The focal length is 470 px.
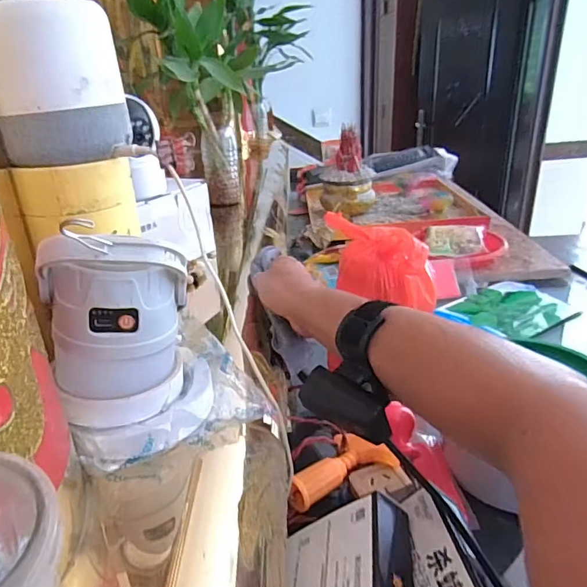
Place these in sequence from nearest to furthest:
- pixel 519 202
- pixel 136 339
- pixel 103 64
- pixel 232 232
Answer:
pixel 136 339 → pixel 103 64 → pixel 232 232 → pixel 519 202

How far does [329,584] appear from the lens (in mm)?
283

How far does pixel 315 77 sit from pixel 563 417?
7.478 ft

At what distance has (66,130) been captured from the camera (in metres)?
0.290

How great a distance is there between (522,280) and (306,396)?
0.577 m

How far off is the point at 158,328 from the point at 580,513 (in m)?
0.230

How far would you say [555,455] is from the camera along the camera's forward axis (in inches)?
8.57

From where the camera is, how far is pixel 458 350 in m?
0.286

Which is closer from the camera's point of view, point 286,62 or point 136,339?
point 136,339

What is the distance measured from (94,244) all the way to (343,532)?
23.6 cm

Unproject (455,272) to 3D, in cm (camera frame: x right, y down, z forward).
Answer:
(27.2, -3.5, 80.3)

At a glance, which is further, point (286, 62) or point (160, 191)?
point (286, 62)

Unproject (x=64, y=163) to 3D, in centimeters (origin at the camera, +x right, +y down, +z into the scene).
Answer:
(-14.9, -8.5, 29.8)

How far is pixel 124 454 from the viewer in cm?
27.7

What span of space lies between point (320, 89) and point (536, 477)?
229.6cm

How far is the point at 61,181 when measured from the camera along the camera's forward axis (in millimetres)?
302

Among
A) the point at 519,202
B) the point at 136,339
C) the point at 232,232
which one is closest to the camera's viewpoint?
the point at 136,339

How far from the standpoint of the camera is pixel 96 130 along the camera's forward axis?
30.0 centimetres

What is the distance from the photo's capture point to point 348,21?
210.8 cm

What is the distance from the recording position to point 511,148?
8.169 feet

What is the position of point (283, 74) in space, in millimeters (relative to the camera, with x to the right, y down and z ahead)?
(-52, -1060, 2265)

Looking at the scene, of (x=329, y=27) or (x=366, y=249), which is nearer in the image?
(x=366, y=249)

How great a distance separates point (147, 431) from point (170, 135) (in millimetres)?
1567
